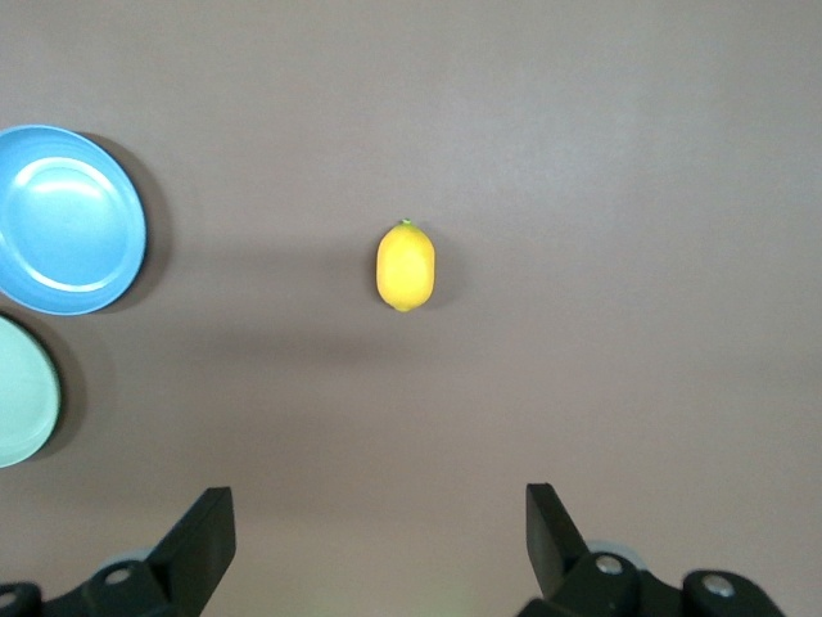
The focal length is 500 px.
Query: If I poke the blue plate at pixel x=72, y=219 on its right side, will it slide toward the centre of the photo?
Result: no
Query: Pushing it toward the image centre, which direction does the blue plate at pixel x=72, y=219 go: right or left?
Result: right
